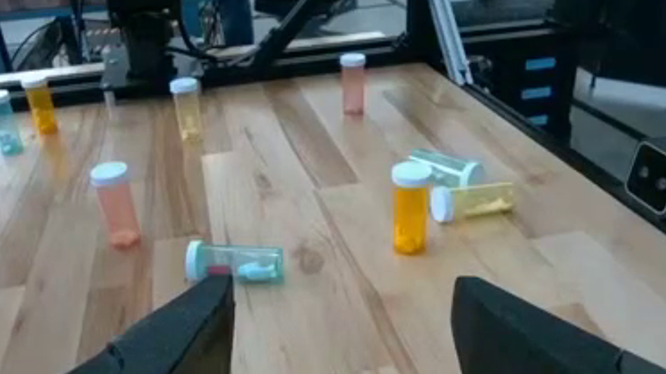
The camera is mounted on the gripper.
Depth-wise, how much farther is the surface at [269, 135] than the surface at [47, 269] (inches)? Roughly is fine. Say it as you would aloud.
Eight inches.
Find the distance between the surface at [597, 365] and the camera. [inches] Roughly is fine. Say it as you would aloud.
Three inches.
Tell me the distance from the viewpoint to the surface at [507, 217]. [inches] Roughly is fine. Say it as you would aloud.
Eighteen inches.
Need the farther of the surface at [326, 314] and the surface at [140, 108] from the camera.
The surface at [140, 108].
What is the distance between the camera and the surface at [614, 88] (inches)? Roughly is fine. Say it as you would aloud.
One hundred twenty-seven inches.
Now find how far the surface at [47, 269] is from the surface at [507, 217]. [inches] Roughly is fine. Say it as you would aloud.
Thirteen inches.
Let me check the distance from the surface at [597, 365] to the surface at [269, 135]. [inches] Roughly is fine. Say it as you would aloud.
Twenty-one inches.
